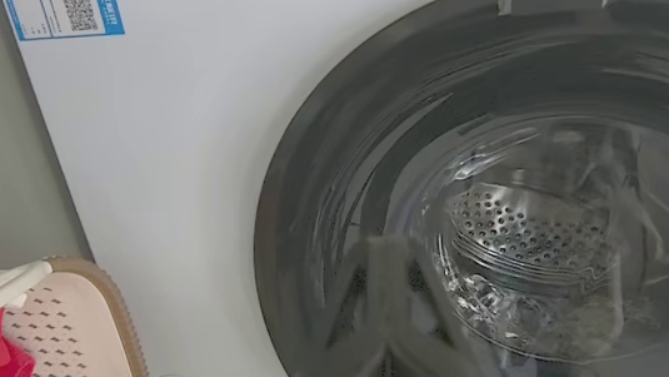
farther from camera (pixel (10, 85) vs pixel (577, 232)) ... pixel (10, 85)
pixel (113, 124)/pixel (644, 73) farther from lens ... pixel (113, 124)
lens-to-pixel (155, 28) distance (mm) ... 491
